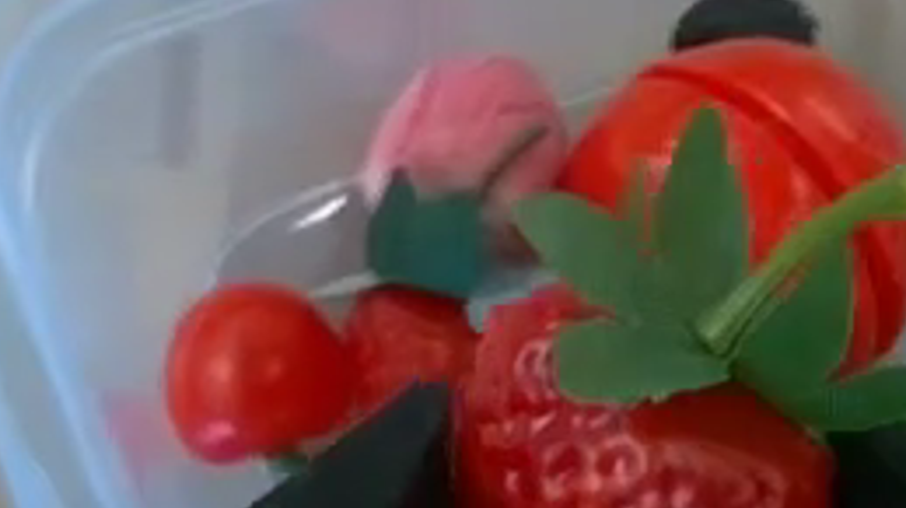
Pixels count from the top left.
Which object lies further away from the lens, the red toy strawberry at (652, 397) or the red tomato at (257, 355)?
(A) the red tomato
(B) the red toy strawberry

A

